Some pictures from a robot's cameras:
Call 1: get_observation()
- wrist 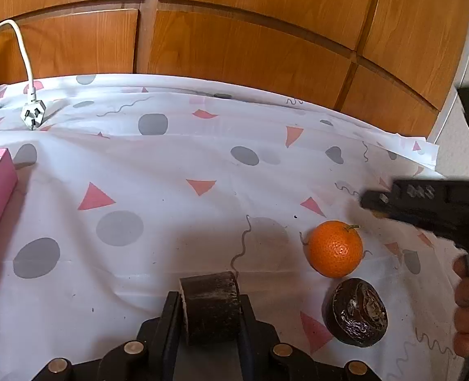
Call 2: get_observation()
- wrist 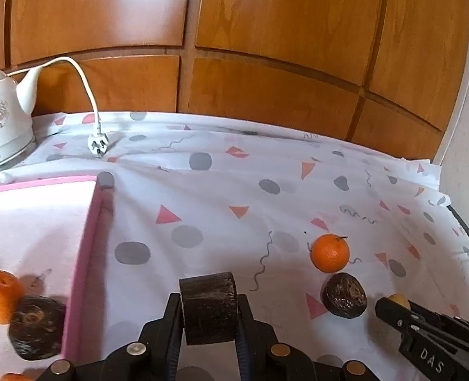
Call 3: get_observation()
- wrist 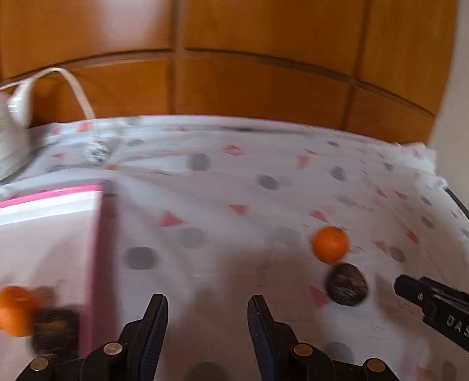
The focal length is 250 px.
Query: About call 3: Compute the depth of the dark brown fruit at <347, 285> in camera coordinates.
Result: around 7.7 inches
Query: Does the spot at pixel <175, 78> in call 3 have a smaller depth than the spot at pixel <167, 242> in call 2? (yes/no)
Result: no
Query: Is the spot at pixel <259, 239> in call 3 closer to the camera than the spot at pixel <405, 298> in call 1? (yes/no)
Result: no
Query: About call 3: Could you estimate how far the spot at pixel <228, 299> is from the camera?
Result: around 7.3 inches
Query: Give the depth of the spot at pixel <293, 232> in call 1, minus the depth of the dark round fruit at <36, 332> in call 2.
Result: 3.6 inches
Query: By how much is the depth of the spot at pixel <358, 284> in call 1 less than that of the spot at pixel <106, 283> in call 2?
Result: 1.3 inches
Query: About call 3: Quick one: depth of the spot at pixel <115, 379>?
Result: around 2.1 inches
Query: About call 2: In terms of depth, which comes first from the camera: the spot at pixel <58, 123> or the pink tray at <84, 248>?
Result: the pink tray at <84, 248>
